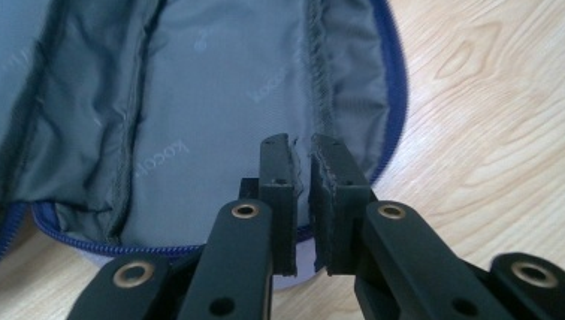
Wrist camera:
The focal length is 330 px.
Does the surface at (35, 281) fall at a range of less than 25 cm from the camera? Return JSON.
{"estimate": true}
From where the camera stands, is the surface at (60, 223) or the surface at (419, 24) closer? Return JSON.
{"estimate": "surface at (60, 223)"}
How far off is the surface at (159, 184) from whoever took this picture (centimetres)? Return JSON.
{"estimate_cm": 14.2}
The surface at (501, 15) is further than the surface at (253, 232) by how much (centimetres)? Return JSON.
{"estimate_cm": 12.6}
